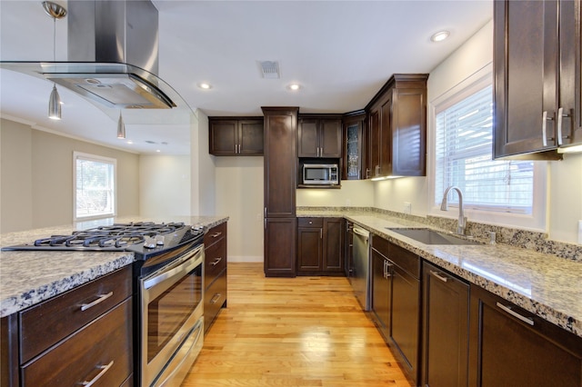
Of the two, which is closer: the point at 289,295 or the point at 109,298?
the point at 109,298

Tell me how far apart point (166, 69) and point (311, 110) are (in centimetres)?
201

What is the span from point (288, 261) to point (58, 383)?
2921 mm

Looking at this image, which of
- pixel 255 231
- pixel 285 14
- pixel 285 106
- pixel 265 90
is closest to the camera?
pixel 285 14

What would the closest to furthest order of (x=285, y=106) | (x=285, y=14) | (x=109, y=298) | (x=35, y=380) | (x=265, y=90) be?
(x=35, y=380) → (x=109, y=298) → (x=285, y=14) → (x=265, y=90) → (x=285, y=106)

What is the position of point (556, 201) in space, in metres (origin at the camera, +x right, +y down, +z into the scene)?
(1.43, 0.04, 1.25)

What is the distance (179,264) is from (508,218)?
7.01 ft

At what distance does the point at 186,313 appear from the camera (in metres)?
1.59

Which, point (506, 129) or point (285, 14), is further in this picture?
point (285, 14)

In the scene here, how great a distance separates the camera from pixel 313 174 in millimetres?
3783

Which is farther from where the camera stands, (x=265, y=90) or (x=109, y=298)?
(x=265, y=90)

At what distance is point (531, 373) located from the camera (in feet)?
2.51

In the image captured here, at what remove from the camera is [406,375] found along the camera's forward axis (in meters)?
1.66

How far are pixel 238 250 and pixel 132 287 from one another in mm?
3284

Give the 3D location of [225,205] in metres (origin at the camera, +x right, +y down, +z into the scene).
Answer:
(-1.22, 0.23, 4.30)

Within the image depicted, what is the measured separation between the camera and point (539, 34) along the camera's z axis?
40.1 inches

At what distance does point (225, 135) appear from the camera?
391 centimetres

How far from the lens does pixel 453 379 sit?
45.1 inches

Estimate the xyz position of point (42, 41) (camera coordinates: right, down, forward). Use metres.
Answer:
(-2.01, -1.23, 1.87)

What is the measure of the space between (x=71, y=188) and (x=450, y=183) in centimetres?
711

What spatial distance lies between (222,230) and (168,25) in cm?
187

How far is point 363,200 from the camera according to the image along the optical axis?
405cm

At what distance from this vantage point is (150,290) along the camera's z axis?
1.18 m
